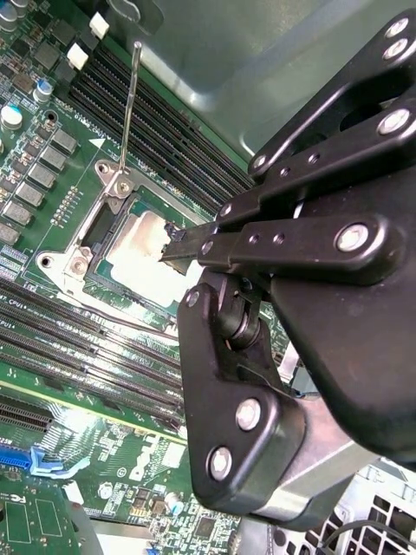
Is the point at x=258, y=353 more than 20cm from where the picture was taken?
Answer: No
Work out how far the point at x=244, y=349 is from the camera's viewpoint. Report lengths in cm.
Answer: 11.0cm
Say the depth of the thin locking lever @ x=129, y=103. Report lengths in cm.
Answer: 13.2cm
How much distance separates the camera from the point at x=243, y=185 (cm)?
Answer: 22.3cm
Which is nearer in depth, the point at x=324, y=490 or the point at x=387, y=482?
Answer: The point at x=324, y=490
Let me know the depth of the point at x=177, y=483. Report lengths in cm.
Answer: 20.5cm
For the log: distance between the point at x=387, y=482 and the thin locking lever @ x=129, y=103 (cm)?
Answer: 27.7cm
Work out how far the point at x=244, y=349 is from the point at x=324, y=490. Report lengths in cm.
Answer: 4.5cm
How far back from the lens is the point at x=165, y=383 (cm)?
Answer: 19.5cm
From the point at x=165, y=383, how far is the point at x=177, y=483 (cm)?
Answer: 6.4cm
